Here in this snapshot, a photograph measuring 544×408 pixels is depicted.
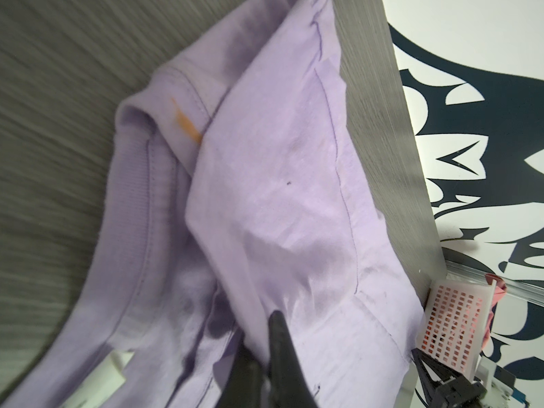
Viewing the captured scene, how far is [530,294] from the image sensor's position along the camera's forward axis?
0.688 meters

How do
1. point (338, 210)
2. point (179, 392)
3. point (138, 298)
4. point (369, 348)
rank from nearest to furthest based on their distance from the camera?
point (138, 298) < point (179, 392) < point (338, 210) < point (369, 348)

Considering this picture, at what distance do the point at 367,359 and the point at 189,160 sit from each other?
33.7 centimetres

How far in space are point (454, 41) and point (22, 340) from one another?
0.368 m

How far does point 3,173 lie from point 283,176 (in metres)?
0.107

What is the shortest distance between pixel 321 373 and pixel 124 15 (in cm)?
27.5

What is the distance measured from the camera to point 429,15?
0.730ft

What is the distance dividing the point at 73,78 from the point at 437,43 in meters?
0.315

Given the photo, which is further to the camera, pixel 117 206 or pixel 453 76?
pixel 453 76

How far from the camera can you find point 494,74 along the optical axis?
24.8 centimetres

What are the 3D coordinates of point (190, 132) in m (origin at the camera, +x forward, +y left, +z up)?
(0.092, 0.033, 0.028)

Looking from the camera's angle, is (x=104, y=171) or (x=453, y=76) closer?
(x=104, y=171)

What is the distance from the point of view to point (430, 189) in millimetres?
481

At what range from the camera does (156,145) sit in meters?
0.086

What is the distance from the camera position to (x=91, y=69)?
0.073 metres

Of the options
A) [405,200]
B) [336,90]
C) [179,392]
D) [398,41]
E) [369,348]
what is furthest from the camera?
[405,200]

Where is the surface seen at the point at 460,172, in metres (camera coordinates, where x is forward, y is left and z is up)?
(0.404, -0.320, 0.051)

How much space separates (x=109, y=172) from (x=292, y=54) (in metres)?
0.094

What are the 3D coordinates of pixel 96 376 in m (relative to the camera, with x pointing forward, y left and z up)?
(0.086, 0.067, -0.061)

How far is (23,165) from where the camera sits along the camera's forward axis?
0.217ft

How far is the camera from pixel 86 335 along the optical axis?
8.4 cm

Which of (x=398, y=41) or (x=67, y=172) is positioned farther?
(x=398, y=41)

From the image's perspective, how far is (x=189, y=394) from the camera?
0.120 m
